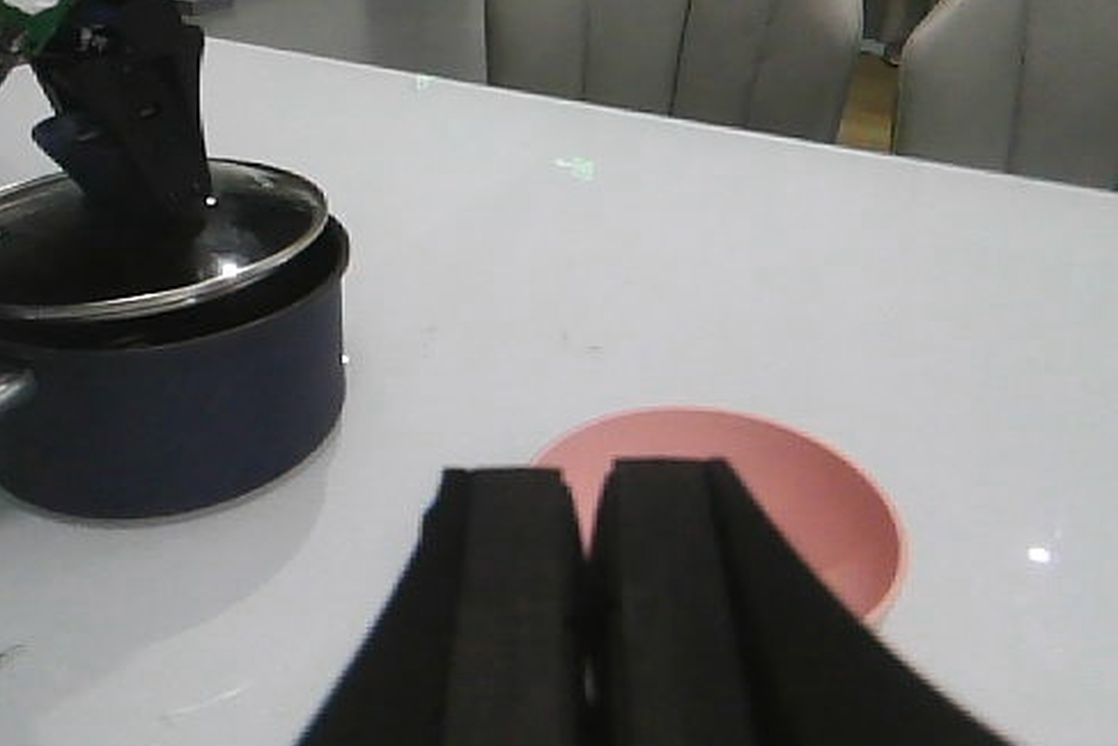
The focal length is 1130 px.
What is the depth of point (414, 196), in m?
0.80
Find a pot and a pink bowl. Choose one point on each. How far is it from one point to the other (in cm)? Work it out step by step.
Pot: at (132, 379), depth ≈ 43.4 cm
Pink bowl: at (834, 517), depth ≈ 42.8 cm
Gap across the image ≈ 27.2 cm
Depth gap = 43.4 - 42.8 = 0.6 cm
Distance = sqrt(gap across the image^2 + depth gap^2) = sqrt(27.2^2 + 0.6^2) = 27.2 cm
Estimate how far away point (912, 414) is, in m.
0.56
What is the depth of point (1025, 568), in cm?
46.0
